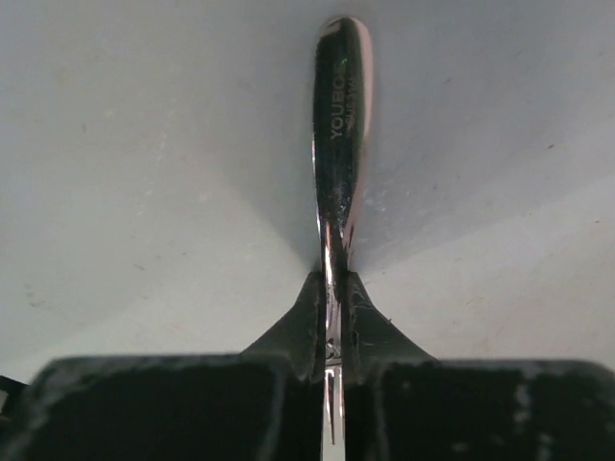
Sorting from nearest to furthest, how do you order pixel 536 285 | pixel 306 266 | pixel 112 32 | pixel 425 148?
pixel 112 32, pixel 425 148, pixel 306 266, pixel 536 285

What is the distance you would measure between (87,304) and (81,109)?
0.075 metres

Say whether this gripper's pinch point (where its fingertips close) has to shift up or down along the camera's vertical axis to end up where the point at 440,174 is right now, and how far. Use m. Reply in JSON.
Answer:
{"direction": "up", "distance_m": 0.036}

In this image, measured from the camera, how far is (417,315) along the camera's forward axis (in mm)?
178

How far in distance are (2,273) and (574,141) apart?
0.599 ft

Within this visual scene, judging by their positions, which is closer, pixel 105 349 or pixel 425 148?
pixel 425 148

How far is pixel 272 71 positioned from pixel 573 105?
87 millimetres

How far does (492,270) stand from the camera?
163 mm

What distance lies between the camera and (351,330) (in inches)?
3.57

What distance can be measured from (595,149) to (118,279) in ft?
0.532

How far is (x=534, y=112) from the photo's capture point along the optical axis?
115 millimetres

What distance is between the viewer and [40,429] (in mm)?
32

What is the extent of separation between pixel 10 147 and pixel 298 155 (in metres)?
0.071

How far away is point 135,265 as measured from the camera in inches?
5.44

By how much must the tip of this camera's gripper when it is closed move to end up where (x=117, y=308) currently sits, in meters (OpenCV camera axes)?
(-0.078, 0.009, 0.003)

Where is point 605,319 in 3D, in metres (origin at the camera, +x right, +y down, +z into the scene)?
(0.157, 0.047, 0.203)

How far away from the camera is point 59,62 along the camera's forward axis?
94mm

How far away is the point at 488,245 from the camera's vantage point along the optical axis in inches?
5.97

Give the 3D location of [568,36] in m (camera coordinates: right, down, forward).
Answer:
(0.067, -0.050, 0.100)

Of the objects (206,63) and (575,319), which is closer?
(206,63)

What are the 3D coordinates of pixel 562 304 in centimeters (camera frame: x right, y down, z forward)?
(12.3, 3.6, 18.8)

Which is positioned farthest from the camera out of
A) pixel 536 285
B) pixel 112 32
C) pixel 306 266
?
pixel 536 285

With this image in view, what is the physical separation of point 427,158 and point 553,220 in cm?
6.3

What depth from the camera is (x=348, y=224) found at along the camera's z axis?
0.126m

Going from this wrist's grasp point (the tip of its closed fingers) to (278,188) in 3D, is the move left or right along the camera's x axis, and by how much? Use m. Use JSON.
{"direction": "left", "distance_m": 0.020}

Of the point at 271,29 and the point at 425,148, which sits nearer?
the point at 271,29

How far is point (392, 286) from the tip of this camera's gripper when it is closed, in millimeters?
26
